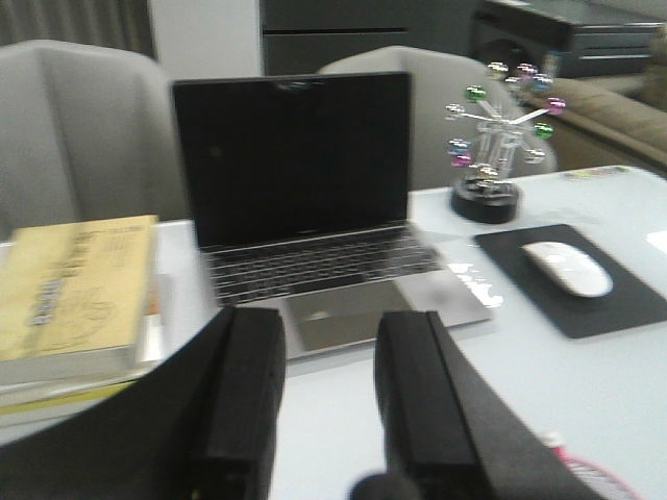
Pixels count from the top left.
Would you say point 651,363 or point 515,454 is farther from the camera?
point 651,363

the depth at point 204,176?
60.7 cm

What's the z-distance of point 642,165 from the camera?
132.4 cm

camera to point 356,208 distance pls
69.2 cm

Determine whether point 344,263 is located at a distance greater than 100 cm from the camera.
no

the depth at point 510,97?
95.7 cm

